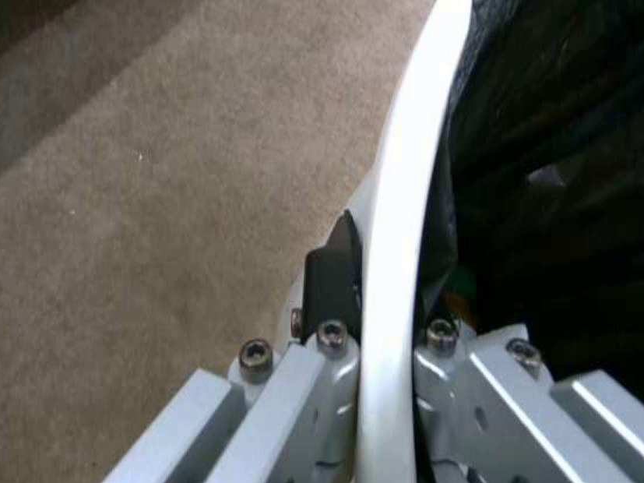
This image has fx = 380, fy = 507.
[request] Pixel (60,13) is less than 1m from camera, true? Reply YES or NO.
[reply] YES
[request] Okay, pixel (107,178) versus pixel (330,80): which one's closer to the camera?
[reply] pixel (107,178)
[request] distance from pixel (256,44) to pixel (330,80) in m? Leave out the unit.
[reply] 0.12
[request] distance camera pixel (65,350)
(Unit: m) Leave out the unit.
[reply] 0.38
[request] Distance of pixel (93,303) from the lens in m? Leave out the unit.
[reply] 0.41
[request] Between pixel (132,293) and pixel (256,44), what's closest to the camera?
[reply] pixel (132,293)
[request] Next, the distance between pixel (93,303) and pixel (65,350). (Unit: m) Leave out the unit.
[reply] 0.04
